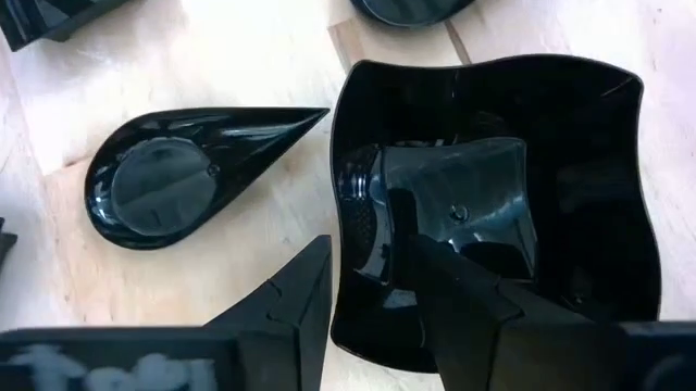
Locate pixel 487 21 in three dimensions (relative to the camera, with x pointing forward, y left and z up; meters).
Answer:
(0.139, -0.056, 0.068)

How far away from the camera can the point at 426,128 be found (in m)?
0.119

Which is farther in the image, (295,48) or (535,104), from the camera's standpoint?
(295,48)

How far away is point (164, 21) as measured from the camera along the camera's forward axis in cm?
14.8

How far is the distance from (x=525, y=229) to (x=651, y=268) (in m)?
0.036

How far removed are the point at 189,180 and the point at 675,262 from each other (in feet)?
0.581

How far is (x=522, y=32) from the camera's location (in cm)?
13.8

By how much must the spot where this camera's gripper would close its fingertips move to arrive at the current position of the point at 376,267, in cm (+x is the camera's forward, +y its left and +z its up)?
(0.5, 0.1, -0.6)

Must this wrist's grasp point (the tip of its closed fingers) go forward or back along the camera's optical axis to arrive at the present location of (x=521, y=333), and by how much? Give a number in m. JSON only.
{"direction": "back", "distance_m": 0.053}

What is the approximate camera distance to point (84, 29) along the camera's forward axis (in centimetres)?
14.9

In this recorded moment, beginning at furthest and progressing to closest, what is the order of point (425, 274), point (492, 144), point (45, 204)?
point (45, 204) → point (492, 144) → point (425, 274)

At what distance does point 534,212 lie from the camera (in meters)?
0.121

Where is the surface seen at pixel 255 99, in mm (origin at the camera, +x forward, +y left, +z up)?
(142, 36, 37)

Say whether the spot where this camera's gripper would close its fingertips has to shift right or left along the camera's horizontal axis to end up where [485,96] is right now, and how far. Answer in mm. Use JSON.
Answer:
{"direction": "right", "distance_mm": 32}

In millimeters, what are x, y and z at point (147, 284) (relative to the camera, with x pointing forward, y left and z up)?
(137, 77, -35)

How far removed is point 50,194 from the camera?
0.143 meters

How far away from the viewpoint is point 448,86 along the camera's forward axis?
10.6cm

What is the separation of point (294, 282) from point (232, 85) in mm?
99

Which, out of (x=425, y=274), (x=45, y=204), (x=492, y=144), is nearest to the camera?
(x=425, y=274)

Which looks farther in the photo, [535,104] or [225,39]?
[225,39]

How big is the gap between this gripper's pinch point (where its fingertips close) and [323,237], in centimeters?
1.9

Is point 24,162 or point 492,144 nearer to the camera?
point 492,144

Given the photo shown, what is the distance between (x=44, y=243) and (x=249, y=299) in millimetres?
127

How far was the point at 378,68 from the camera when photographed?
10.1 centimetres

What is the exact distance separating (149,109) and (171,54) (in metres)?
0.024

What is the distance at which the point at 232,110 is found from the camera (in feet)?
0.406
